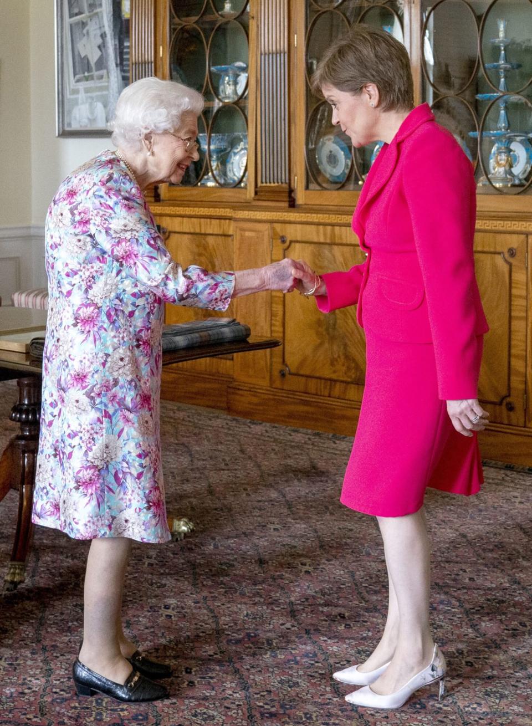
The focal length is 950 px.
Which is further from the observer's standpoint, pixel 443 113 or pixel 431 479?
pixel 443 113

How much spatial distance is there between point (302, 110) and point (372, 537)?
93.3 inches

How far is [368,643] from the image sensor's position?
255 cm

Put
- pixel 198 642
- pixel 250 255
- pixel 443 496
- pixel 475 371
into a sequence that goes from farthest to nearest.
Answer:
pixel 250 255, pixel 443 496, pixel 198 642, pixel 475 371

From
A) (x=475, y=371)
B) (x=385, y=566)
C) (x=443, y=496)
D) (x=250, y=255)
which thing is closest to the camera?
(x=475, y=371)

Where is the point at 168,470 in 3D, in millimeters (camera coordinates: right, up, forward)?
(-430, -474, 4188)

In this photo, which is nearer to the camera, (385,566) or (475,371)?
(475,371)

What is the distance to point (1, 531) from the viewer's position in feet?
11.2

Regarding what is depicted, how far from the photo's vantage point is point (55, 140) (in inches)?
265

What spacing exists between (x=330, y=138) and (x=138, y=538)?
3104 mm

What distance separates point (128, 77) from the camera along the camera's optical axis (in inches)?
244

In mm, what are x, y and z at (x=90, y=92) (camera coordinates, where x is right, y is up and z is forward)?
(-1190, 1827, 6438)

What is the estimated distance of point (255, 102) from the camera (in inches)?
196

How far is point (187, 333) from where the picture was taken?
3.12m

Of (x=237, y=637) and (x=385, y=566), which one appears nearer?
(x=237, y=637)

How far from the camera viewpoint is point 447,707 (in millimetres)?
2207

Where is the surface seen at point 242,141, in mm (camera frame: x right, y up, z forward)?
(-129, 1212, 5211)

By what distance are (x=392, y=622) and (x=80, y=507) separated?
785 mm

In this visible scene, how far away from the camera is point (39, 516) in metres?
2.22

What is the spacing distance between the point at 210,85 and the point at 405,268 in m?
3.56

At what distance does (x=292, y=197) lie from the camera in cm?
490

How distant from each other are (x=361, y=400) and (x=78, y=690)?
8.91 feet

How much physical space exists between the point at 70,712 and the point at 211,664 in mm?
394
